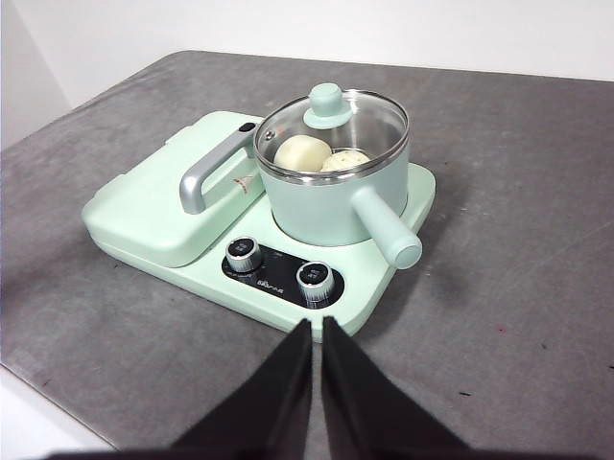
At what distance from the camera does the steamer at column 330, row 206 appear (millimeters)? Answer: approx. 399 mm
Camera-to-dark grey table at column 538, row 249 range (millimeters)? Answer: approx. 463 mm
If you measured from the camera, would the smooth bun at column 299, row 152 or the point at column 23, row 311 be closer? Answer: the smooth bun at column 299, row 152
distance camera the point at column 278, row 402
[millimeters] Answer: approx. 79 mm
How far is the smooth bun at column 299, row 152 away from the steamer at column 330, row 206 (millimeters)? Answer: approx. 80 mm
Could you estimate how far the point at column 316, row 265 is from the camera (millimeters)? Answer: approx. 396 mm
